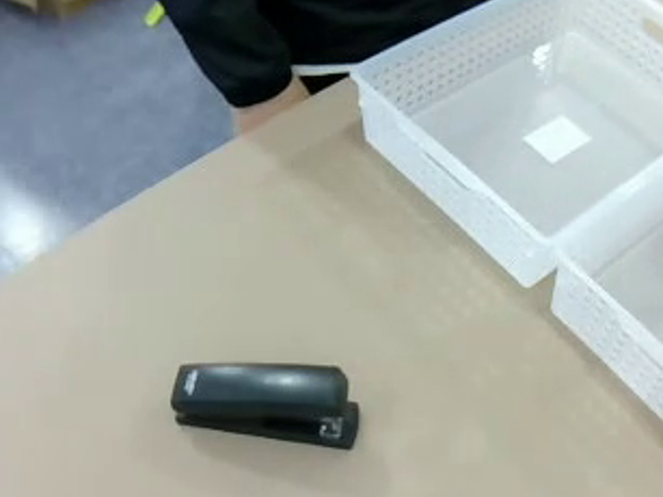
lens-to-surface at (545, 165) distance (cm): 63.9
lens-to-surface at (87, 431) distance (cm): 51.0
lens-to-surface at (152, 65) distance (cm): 210.6
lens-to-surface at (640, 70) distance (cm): 69.9
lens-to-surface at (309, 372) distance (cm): 46.7
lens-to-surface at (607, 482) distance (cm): 47.9
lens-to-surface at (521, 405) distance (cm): 51.4
